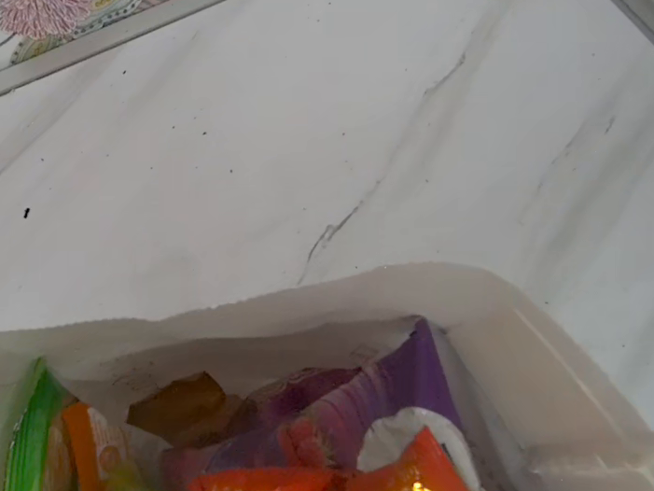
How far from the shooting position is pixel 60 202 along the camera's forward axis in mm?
438

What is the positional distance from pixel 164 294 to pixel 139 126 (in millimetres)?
132

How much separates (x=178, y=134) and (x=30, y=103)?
12.6cm

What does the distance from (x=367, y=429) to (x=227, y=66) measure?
0.37 m

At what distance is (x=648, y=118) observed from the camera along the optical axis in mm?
545

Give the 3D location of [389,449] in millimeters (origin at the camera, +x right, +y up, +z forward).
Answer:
(15, -53, 191)

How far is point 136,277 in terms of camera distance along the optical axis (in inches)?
16.89

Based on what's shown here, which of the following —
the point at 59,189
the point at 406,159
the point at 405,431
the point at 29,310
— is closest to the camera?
the point at 405,431

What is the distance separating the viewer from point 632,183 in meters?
0.52

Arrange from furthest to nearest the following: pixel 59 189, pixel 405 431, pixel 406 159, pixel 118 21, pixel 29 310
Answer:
pixel 118 21 > pixel 406 159 > pixel 59 189 > pixel 29 310 > pixel 405 431

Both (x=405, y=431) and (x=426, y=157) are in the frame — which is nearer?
(x=405, y=431)

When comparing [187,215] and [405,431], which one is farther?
[187,215]

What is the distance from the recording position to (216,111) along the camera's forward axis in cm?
48.9

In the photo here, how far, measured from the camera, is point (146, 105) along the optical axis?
1.577 ft

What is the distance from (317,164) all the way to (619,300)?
20.4cm

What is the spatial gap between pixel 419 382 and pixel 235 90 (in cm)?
35.2

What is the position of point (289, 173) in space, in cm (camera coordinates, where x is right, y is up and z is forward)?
(-3.0, 5.0, 48.0)

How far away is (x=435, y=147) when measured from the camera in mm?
506

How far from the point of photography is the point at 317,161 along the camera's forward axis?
487mm

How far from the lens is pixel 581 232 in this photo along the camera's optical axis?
19.65 inches

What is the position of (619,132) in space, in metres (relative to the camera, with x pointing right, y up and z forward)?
(0.194, 0.077, 0.536)

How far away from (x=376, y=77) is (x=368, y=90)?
13 millimetres
